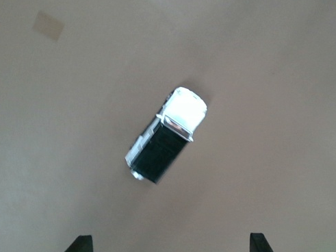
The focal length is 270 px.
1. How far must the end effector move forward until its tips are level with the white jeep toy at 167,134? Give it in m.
~0.178 m
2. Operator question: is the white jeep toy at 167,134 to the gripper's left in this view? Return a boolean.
True
